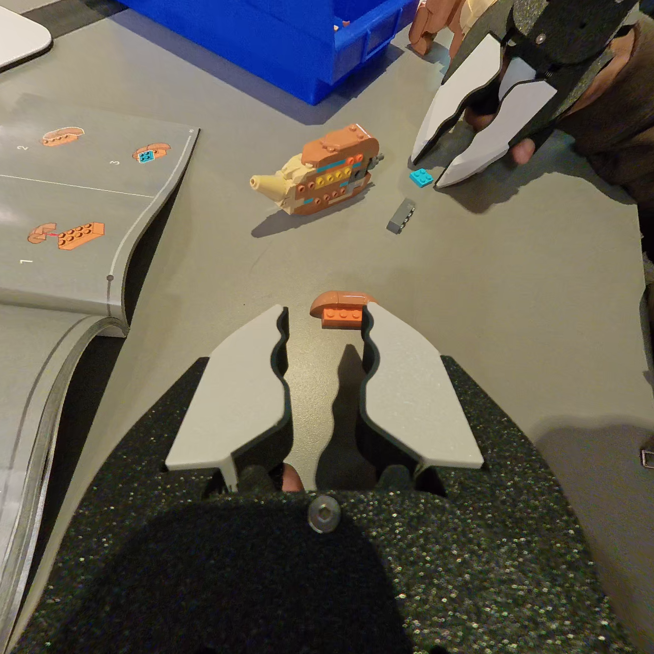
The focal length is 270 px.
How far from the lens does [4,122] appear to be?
19.7 cm

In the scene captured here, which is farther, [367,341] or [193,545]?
[367,341]

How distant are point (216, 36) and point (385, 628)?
15.94 inches

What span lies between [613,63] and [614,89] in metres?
0.026

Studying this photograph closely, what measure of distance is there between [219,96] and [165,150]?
0.092 meters

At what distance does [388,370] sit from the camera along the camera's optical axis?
0.285 feet

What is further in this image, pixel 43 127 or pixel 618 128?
pixel 618 128

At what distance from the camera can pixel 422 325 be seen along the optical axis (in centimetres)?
18.7

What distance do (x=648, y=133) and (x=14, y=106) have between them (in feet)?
1.729

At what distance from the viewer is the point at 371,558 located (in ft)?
0.146

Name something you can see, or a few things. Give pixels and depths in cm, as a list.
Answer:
- half-built model (318,173): 18.1 cm
- grey bench (495,318): 19.9 cm
- booklet (81,198): 16.7 cm
- grey brick (401,216): 21.6 cm

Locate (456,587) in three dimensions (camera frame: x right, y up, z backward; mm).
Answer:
(20, -39, -41)

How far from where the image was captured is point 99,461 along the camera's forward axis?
12.8 centimetres

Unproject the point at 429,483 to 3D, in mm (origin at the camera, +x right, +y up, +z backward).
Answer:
(23, -36, -63)

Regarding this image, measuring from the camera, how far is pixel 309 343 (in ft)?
0.553

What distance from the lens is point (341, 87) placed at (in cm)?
29.1

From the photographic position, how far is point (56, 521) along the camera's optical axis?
0.116 metres

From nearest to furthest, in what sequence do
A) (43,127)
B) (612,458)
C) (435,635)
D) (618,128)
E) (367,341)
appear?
1. (435,635)
2. (367,341)
3. (612,458)
4. (43,127)
5. (618,128)
